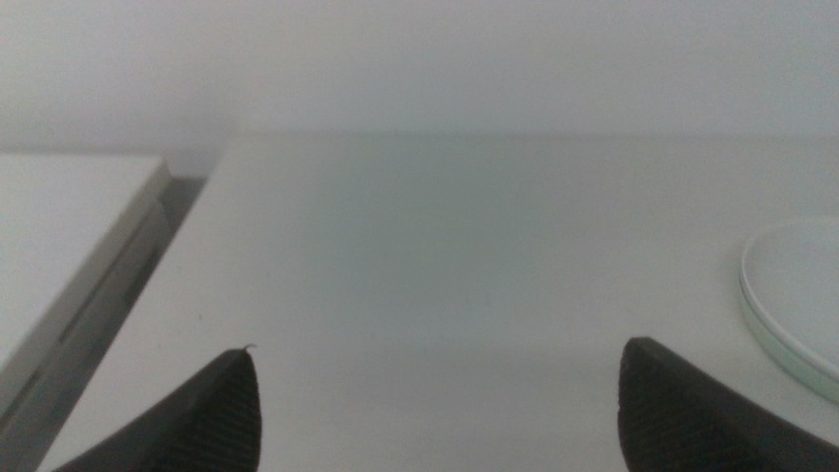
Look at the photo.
How far are you from the white bowl @ (801, 283)? Measure from the fingertips. [cm]
=> 41.8 centimetres
